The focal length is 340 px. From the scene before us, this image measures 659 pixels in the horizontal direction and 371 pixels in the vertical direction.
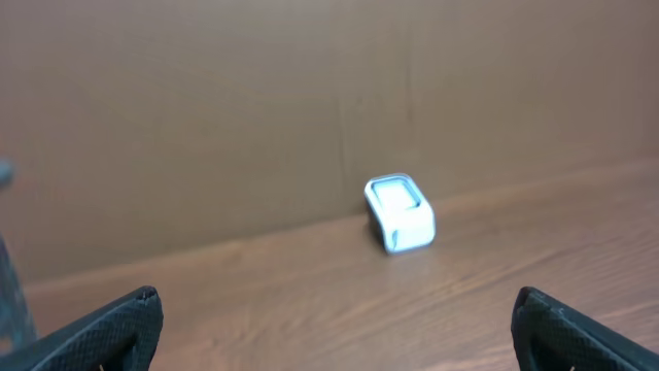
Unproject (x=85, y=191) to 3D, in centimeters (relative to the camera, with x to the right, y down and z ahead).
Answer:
(-44.5, 0.8, 60.1)

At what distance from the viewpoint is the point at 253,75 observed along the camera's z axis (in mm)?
590

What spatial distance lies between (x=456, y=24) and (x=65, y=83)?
691 millimetres

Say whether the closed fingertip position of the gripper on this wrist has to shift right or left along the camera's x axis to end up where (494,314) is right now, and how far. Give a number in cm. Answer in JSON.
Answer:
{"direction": "right", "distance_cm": 4.5}

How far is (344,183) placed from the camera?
69.1 cm

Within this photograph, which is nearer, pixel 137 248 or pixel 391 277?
pixel 391 277

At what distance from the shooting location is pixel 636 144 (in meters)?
0.809

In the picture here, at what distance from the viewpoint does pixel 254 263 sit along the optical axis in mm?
585

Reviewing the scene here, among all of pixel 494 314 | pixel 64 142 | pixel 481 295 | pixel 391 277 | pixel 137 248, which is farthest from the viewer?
pixel 137 248

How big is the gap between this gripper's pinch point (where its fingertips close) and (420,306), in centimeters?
39.2

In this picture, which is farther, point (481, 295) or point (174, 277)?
point (174, 277)

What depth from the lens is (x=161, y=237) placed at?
25.77 inches

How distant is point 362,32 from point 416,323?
48.7 centimetres

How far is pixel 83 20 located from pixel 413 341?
666 millimetres

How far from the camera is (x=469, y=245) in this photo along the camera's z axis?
560mm

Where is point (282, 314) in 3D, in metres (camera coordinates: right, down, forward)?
(-0.067, 0.177, 0.462)

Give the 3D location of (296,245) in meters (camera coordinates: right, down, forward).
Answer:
(-0.065, 0.110, 0.623)

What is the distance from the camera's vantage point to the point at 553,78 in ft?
2.315

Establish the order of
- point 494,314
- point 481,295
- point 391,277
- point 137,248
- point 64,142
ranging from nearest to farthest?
point 494,314 → point 481,295 → point 391,277 → point 64,142 → point 137,248

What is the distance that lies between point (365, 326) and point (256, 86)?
1.422 feet

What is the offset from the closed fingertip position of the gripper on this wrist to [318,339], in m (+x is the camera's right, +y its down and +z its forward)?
(-0.014, 0.156, 0.319)

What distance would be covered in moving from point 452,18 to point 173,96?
52.8cm

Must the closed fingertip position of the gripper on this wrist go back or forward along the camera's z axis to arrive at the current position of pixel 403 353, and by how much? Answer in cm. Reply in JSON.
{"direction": "forward", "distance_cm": 28.6}

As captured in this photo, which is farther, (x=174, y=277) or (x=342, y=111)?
(x=342, y=111)

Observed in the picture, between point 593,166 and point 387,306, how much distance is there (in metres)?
0.686

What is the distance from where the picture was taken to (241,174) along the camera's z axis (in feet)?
2.113

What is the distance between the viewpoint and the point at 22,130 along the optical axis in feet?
1.809
